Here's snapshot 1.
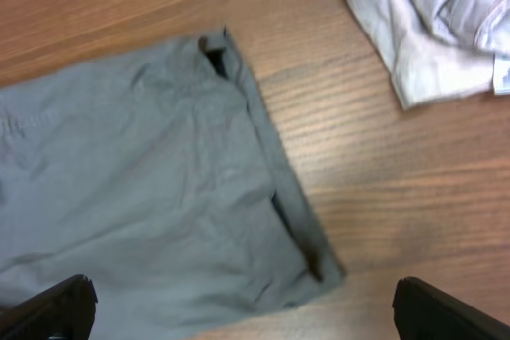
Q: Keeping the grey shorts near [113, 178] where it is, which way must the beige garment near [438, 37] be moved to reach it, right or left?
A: left
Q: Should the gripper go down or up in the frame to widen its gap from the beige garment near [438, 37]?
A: down
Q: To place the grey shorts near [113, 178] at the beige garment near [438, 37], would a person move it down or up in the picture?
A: up
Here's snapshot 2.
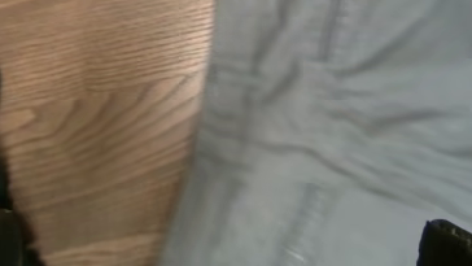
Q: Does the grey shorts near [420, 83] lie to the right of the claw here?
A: yep
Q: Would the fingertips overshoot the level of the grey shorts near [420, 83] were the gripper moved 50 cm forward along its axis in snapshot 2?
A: yep
